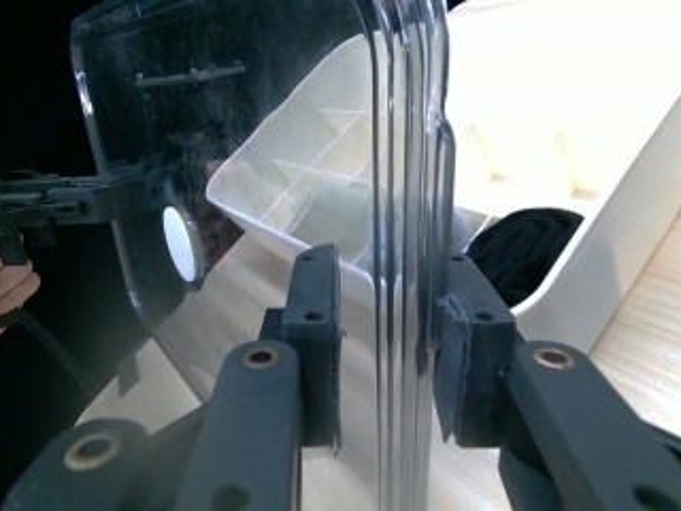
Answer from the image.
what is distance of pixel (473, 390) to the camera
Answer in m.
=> Approximately 0.075 m.
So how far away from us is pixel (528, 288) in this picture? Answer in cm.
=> Around 16.4 cm.
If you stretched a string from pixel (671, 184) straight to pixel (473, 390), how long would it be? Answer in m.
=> I'd say 0.191 m.
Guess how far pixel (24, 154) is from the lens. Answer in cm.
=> Roughly 91.9 cm.
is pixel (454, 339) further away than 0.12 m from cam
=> nope
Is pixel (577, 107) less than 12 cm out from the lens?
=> nope
